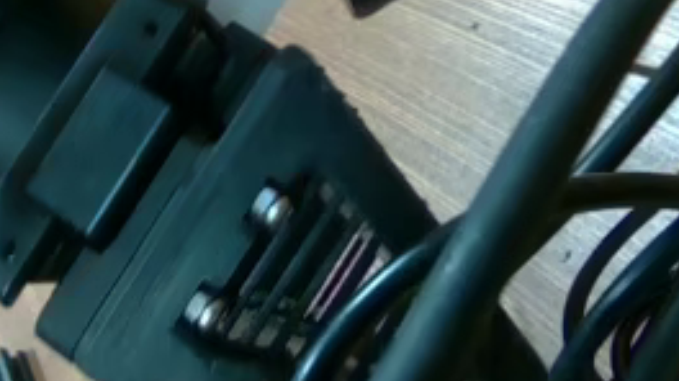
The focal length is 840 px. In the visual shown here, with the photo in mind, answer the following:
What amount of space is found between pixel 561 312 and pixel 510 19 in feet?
0.418

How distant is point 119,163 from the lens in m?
0.140

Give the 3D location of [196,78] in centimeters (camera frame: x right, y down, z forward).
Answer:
(-2.6, -2.0, 14.7)

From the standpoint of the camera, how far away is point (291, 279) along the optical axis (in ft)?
0.496

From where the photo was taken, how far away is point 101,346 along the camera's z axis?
14.3cm

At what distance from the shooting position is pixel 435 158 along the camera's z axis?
14.43 inches

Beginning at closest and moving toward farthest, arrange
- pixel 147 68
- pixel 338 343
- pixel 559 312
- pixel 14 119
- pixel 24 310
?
pixel 338 343 < pixel 147 68 < pixel 14 119 < pixel 559 312 < pixel 24 310

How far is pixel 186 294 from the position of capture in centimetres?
14.5

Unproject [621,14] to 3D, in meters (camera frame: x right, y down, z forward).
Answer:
(0.023, -0.015, 0.068)

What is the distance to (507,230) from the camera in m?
0.066

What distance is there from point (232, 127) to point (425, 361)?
0.085 meters

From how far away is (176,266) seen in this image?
144 millimetres

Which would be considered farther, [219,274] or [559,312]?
[559,312]

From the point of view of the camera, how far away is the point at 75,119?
0.462 ft

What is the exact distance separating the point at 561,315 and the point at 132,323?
0.639 ft

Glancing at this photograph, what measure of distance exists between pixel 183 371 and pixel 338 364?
0.211 ft

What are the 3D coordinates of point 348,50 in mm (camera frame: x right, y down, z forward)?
(4, -73, 427)

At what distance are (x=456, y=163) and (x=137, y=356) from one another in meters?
0.233

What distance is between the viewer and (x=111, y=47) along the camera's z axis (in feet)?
0.463

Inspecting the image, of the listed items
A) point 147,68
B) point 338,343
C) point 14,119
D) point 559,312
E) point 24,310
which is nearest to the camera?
point 338,343

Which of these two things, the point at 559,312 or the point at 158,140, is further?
the point at 559,312

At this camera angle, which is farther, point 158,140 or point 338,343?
point 158,140
